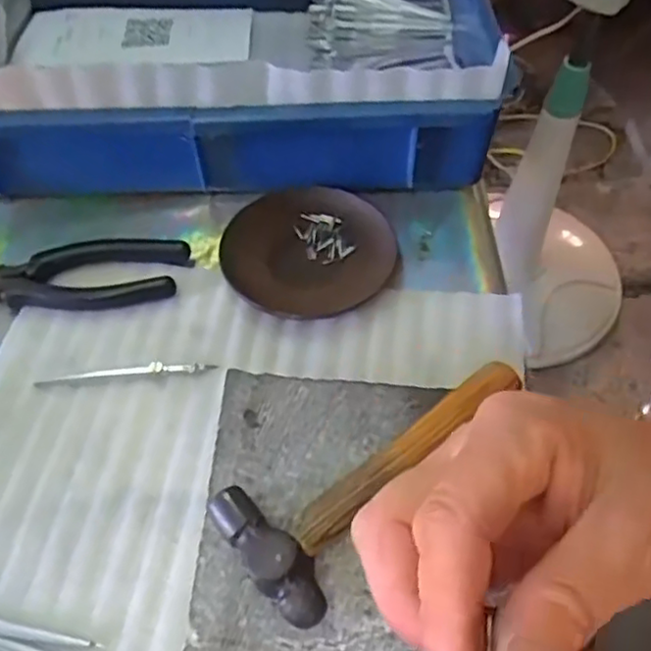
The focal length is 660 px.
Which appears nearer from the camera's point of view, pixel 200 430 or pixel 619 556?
pixel 619 556

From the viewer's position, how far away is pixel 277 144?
44.9 centimetres

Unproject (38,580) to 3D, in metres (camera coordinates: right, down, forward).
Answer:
(-0.145, 0.129, 0.333)

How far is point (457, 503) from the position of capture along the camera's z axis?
0.551 feet

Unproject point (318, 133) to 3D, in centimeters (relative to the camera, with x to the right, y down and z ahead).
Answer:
(-0.5, -12.7, 43.9)

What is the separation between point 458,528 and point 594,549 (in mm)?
38

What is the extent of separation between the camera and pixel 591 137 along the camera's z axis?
4.729 feet

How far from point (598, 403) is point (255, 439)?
0.84 m

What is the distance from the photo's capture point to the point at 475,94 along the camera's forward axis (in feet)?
1.40

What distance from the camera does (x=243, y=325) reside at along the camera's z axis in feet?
1.37

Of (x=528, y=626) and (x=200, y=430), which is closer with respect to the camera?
(x=528, y=626)

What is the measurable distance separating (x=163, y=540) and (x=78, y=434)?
0.278 feet

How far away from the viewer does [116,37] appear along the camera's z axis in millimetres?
622

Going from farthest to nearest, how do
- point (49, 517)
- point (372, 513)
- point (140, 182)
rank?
1. point (140, 182)
2. point (49, 517)
3. point (372, 513)

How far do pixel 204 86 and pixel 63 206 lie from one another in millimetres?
157

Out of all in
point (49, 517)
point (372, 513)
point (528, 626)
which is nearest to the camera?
point (528, 626)

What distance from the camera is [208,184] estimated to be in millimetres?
481

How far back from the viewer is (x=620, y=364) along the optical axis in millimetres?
1065

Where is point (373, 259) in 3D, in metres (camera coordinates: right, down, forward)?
(0.033, -0.045, 0.452)

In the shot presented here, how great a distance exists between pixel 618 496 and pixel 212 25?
1.975 ft

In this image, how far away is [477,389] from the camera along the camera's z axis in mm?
315

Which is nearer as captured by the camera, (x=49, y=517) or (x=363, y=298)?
(x=49, y=517)

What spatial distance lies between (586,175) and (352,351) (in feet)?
3.56
